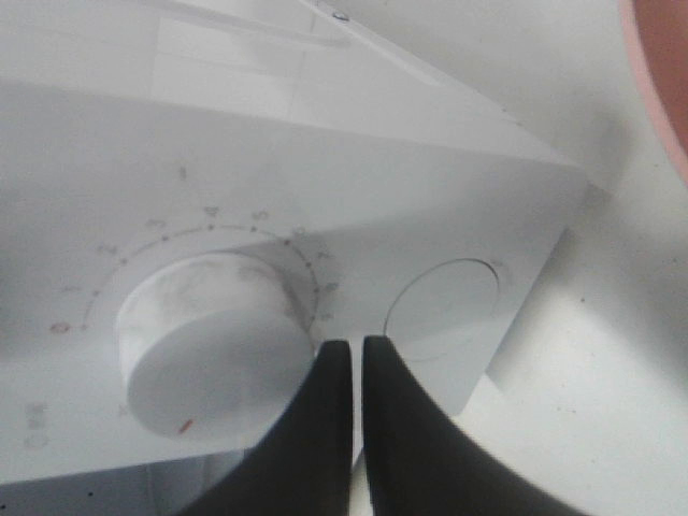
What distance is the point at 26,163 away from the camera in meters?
0.085

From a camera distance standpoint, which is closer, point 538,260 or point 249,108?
point 249,108

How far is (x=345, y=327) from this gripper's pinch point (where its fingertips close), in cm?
1.4

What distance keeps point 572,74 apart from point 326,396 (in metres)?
0.132

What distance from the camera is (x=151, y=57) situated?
0.351 feet

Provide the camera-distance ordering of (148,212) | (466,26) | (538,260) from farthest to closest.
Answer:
1. (466,26)
2. (538,260)
3. (148,212)

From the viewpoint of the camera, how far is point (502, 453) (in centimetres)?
18.1

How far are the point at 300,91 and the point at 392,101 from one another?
31 mm

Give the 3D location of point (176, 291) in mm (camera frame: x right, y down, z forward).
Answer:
(-30, 10, 97)

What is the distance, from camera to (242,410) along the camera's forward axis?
110 millimetres

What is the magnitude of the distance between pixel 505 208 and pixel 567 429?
7.5 centimetres

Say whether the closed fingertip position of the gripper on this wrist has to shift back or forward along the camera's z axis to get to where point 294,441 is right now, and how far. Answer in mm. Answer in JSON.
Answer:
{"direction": "back", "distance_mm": 42}

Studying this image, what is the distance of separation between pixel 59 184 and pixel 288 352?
5.0 cm

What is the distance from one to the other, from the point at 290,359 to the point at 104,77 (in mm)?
60

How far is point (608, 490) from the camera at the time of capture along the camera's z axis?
0.484 ft

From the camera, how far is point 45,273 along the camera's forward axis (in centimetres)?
9.5

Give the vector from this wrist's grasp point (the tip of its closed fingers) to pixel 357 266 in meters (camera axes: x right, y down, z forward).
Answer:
(0.003, -0.025, 0.002)

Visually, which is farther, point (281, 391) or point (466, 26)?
point (466, 26)

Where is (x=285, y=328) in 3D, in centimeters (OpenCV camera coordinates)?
(-1.1, 1.7, 10.2)

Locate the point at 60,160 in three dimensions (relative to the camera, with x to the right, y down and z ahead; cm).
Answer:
(-4.5, -1.2, 8.6)

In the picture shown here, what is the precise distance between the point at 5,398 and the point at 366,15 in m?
0.247

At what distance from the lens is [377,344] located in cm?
11.3

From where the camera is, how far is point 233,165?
0.098 meters

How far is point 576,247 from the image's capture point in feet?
0.532

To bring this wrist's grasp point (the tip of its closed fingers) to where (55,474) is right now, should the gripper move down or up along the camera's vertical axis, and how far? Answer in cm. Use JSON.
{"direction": "down", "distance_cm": 2.2}

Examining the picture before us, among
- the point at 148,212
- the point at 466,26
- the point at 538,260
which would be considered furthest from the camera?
the point at 466,26

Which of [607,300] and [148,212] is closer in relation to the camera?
[148,212]
